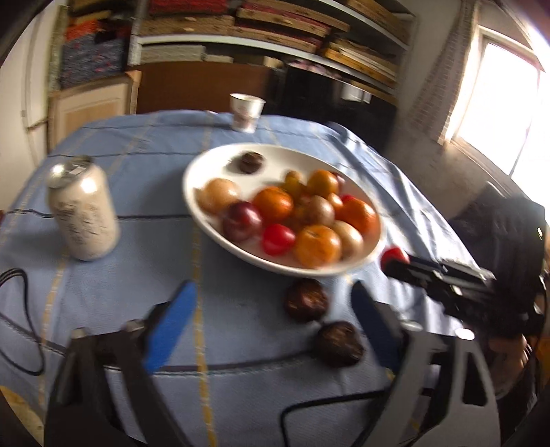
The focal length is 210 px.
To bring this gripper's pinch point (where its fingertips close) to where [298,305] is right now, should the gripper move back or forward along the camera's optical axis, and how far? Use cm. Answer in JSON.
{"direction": "forward", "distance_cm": 3.6}

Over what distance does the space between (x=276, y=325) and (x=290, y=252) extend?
0.229 ft

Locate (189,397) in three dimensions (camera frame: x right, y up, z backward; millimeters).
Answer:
(-59, -122, -106)

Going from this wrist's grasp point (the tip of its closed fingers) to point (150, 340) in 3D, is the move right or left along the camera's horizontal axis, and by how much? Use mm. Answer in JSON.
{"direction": "left", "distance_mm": 44}

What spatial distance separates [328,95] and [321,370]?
1.412 m

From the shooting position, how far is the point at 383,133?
1.392 metres

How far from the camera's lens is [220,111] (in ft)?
3.653

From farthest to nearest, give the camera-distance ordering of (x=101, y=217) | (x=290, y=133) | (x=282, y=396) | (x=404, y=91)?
1. (x=404, y=91)
2. (x=290, y=133)
3. (x=101, y=217)
4. (x=282, y=396)

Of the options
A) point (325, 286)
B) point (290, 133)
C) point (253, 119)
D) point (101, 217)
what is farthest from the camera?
point (290, 133)

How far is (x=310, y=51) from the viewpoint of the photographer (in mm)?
985

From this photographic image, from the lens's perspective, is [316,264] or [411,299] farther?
[411,299]

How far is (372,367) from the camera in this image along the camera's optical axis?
0.479 feet

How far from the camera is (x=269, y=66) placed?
105.6cm

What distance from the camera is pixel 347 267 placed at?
0.180 metres

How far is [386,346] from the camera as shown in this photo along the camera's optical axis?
0.065 meters

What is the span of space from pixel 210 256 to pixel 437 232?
1.404ft

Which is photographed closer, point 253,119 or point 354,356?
point 354,356

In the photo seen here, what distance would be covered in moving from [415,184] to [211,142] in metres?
1.567

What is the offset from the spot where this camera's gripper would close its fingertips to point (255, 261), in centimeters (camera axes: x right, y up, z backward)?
(-1.3, 0.7, -3.4)

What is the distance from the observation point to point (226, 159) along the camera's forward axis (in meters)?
0.295

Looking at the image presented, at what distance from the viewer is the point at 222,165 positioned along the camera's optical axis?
28.9 centimetres

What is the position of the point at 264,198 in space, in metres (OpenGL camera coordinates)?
(-0.008, 0.029, -0.216)

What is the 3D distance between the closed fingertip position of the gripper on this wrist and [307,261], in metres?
0.064

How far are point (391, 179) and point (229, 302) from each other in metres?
0.483

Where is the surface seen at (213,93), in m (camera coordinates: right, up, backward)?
(-0.341, 0.784, -1.031)

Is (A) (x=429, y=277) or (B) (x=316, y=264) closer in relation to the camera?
(A) (x=429, y=277)

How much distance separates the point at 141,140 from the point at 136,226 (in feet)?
0.847
